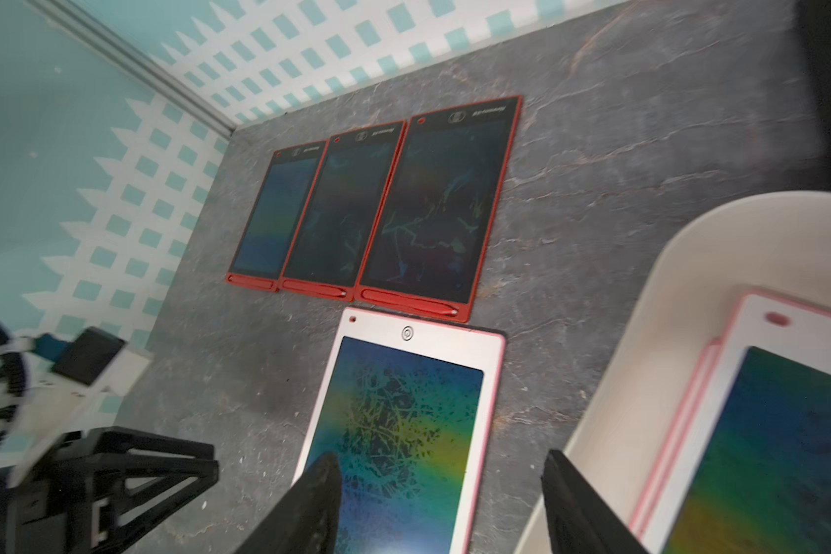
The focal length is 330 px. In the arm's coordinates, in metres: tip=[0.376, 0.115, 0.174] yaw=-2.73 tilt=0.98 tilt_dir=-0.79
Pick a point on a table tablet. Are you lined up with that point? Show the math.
Table tablet: pixel (402, 411)
Where the gripper would land if it went straight down: (559, 462)
Error right in the image ~ -0.131 m
Error up in the image ~ 0.035 m
Image right, in the arm's axes = (cos(yaw), sin(yaw)) = (cos(-2.73), sin(-2.73)) = (-0.916, -0.400)
Image up, in the arm's axes = (-sin(yaw), cos(yaw)) = (0.400, -0.916)
Move = error right * image right + error up * image up = -0.131 * (-0.916, -0.400) + 0.035 * (0.400, -0.916) = (0.134, 0.020) m
Goal = tip + move = (0.376, 0.115) + (0.134, 0.020) = (0.510, 0.135) m
Length of the move = sqrt(0.134**2 + 0.020**2) = 0.135 m
Lined up (within 0.02 m)? 0.135 >= 0.02, so no
